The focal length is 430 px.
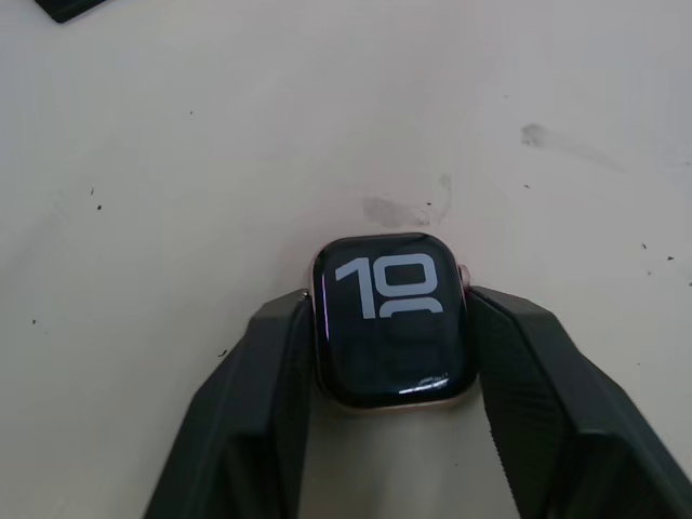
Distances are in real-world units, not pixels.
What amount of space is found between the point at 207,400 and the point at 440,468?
2.31 inches

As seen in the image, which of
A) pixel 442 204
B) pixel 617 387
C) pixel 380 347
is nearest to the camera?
pixel 617 387

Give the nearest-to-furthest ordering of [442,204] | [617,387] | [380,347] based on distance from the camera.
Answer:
[617,387] < [380,347] < [442,204]

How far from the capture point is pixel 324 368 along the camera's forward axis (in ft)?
0.294

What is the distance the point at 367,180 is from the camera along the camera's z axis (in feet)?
0.411

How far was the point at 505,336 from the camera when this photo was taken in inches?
3.02

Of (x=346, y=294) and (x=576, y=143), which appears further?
(x=576, y=143)

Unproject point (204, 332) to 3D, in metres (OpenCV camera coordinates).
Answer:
(-0.035, 0.019, 0.106)

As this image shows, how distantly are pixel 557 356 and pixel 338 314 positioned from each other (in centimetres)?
4.3

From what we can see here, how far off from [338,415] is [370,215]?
0.177 feet

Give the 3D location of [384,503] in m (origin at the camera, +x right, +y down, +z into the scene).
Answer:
(0.008, 0.053, 0.091)

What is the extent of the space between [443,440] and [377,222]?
0.058 m

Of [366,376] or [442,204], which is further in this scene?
[442,204]

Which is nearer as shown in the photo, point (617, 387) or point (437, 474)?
point (617, 387)

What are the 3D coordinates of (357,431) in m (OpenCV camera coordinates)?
(0.003, 0.041, 0.099)

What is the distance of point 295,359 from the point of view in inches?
2.95

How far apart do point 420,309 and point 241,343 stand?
3.9 cm

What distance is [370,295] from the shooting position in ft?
0.305

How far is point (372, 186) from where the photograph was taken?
125 mm

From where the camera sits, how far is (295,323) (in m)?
0.079

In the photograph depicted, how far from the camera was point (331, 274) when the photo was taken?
96 mm

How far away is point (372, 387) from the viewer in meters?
0.087
